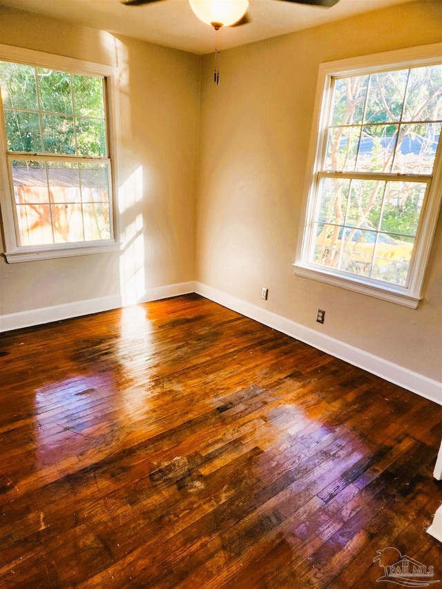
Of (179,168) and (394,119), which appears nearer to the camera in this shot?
(394,119)

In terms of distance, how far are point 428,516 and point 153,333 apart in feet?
8.15

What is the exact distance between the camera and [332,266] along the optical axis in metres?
3.18

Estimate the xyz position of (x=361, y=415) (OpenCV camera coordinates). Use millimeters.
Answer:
(936, 805, 2461)

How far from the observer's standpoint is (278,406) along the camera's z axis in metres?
2.52

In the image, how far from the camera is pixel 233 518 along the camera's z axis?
169cm

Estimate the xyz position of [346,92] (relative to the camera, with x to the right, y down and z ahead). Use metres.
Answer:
(0.97, -1.57, 2.86)

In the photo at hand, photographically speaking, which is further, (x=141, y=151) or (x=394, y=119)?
(x=141, y=151)

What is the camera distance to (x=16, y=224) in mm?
3252

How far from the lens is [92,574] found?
4.70ft

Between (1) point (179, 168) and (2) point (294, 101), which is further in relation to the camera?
(1) point (179, 168)

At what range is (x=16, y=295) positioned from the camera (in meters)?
3.41

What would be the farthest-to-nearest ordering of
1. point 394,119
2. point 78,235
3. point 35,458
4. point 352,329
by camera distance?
1. point 78,235
2. point 352,329
3. point 394,119
4. point 35,458

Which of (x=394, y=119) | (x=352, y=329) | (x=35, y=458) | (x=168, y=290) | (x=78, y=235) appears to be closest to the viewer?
(x=35, y=458)

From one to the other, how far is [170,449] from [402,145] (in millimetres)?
2514

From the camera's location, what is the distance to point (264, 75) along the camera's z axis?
132 inches

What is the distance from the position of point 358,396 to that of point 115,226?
9.14 ft

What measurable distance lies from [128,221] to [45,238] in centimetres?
85

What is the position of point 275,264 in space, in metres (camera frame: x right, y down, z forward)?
(0.54, -0.29, 3.62)

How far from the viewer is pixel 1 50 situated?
2.85 m

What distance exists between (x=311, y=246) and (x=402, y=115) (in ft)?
3.89

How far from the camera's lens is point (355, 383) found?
2.82 meters

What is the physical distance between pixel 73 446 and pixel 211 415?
83cm
